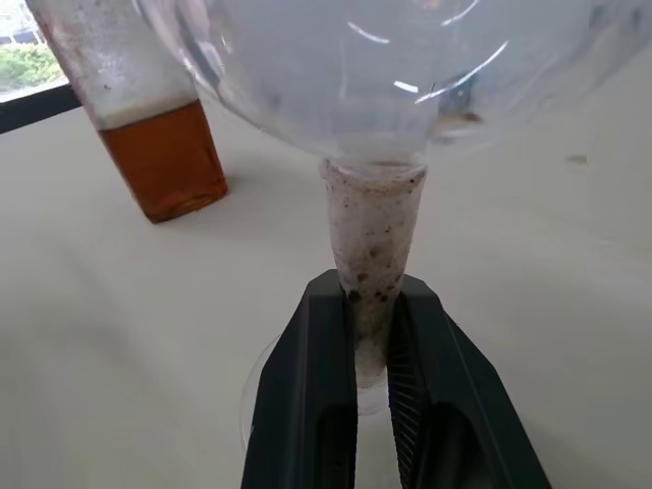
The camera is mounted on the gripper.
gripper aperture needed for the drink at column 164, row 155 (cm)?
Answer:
~5.3 centimeters.
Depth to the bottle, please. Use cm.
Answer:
~21.1 centimeters.
